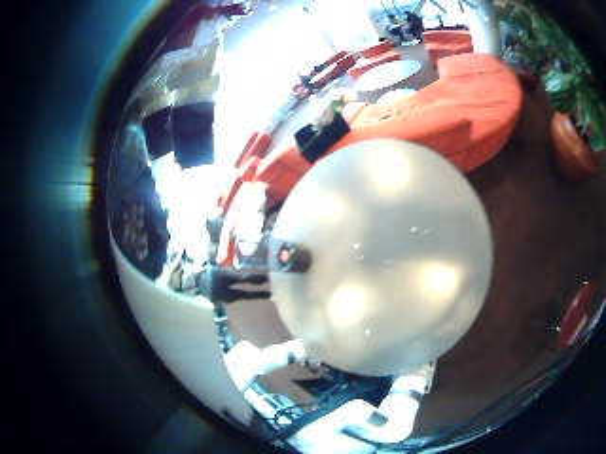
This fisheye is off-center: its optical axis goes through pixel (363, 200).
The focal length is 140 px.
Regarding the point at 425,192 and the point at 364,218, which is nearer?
the point at 425,192

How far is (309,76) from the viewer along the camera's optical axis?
3799 millimetres

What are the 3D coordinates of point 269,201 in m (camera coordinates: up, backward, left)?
(-0.022, -1.947, 1.455)

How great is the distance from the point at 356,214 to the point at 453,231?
304 mm

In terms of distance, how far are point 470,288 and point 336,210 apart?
1.614ft

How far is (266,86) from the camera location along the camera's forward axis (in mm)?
3399

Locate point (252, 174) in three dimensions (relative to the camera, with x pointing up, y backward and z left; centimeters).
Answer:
(44.7, -209.9, 197.7)

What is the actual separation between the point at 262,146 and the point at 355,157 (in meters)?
4.45

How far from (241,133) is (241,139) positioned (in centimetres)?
20.5

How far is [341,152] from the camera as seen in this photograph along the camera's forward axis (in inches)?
25.65

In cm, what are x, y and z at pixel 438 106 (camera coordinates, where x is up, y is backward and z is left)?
(52.1, -64.4, -41.6)

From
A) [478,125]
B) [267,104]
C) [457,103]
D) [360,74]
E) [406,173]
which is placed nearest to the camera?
[406,173]

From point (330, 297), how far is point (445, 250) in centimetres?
38.6

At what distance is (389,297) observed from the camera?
1.100 feet

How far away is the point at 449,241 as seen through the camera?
32.5cm

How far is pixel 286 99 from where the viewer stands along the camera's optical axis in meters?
4.11

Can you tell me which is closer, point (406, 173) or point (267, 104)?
point (406, 173)

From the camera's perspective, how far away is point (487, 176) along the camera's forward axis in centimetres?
96.0

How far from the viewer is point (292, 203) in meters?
0.69

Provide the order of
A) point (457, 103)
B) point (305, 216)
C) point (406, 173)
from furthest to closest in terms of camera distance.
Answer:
point (457, 103)
point (305, 216)
point (406, 173)

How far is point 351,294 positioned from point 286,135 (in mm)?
3985

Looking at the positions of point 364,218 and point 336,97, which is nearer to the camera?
point 364,218

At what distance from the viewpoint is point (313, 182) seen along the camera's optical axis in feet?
2.19
